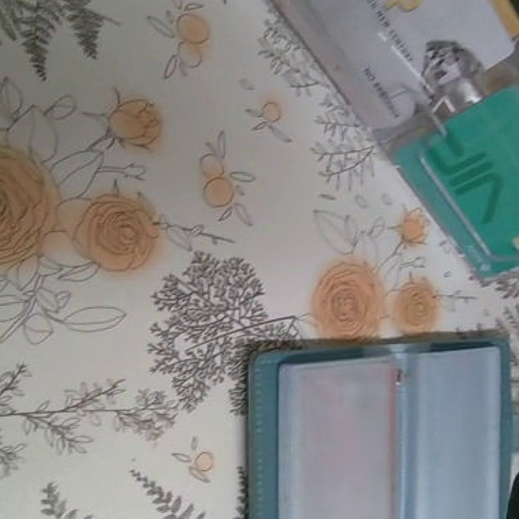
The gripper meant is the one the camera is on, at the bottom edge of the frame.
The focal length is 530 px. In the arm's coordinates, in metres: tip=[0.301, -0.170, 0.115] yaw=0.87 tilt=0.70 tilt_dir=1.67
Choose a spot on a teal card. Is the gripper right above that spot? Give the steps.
Teal card: at (491, 178)
Spot straight below the gripper: (97, 412)
Error right in the picture: about 0.167 m
Error up in the picture: about 0.092 m
Picture right, in the arm's axes = (cos(yaw), sin(yaw)) = (cos(0.87), sin(0.87)) = (0.645, 0.764)
Picture up, in the arm's axes = (-sin(yaw), cos(yaw)) = (-0.764, 0.645)
Move = error right * picture right + error up * picture up = 0.167 * (0.645, 0.764) + 0.092 * (-0.764, 0.645) = (0.037, 0.187) m
Target = tip + move = (0.301, -0.170) + (0.037, 0.187) = (0.338, 0.017) m
Length of the move = sqrt(0.037^2 + 0.187^2) = 0.191 m
Lined up (within 0.02 m)? 0.191 >= 0.02, so no
